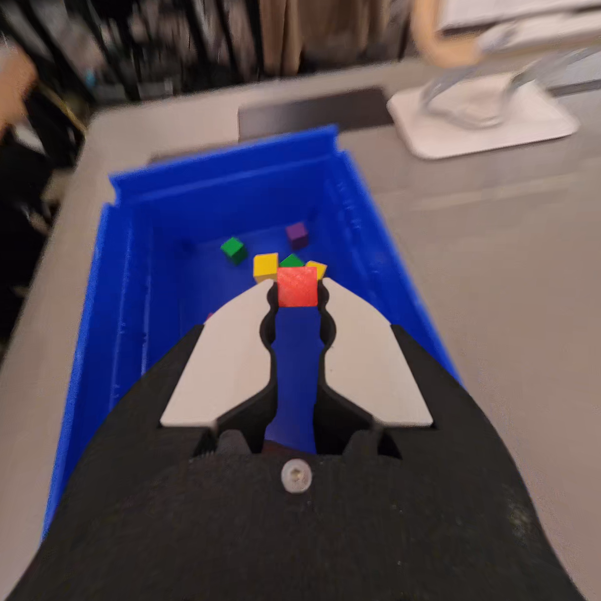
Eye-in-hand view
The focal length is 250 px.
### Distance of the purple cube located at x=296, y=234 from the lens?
28.4 centimeters, roughly.

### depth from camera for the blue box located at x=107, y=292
Somewhere near 19.0 centimeters.

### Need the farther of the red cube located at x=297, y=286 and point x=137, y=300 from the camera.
Point x=137, y=300 is the farther one.

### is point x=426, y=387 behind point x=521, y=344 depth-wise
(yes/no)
no

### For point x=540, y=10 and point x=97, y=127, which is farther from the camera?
I'd go with point x=97, y=127.

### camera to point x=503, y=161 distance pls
I'd estimate 33.9 centimeters.

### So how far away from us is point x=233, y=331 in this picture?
It's roughly 9.0 centimeters from the lens.

